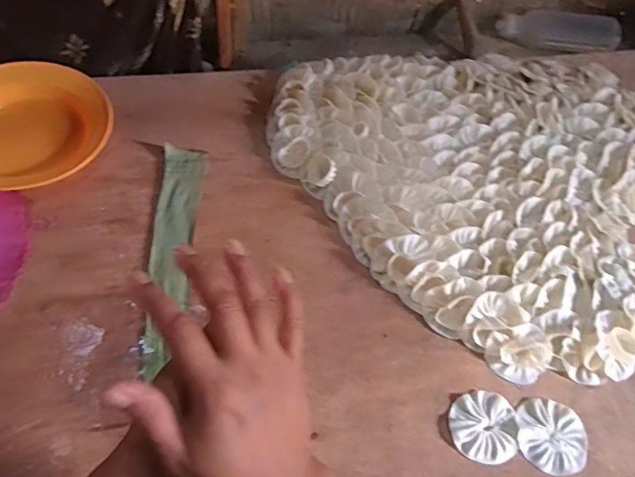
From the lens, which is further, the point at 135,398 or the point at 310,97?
the point at 310,97

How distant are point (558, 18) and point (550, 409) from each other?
77.0 cm

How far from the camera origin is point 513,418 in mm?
563

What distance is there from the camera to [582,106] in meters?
0.801

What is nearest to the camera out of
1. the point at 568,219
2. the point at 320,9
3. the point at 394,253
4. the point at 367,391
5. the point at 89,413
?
the point at 89,413

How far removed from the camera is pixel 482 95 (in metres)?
0.786

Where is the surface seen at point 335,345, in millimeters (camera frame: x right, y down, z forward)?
(20, 127, 585)

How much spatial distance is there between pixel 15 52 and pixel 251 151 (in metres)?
0.368

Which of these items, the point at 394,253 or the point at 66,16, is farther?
the point at 66,16

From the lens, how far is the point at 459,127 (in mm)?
742

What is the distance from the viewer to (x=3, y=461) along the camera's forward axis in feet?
1.550

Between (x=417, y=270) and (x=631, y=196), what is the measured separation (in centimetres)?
35.5

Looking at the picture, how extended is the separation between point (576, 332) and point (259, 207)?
41.7cm

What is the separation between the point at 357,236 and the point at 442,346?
6.69 inches

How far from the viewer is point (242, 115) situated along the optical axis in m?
0.751

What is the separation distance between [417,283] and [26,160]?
562 mm

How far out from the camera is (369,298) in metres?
0.622

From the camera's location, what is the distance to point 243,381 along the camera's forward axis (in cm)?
27.2

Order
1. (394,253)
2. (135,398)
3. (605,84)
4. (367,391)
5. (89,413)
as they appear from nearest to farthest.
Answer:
(135,398)
(89,413)
(367,391)
(394,253)
(605,84)

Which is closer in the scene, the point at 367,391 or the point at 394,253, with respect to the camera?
the point at 367,391

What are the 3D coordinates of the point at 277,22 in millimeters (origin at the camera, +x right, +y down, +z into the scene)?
(-77, -395, 945)

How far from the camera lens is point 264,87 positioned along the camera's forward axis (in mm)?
775

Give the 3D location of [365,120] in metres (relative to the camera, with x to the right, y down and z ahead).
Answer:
(0.064, -0.163, 0.719)
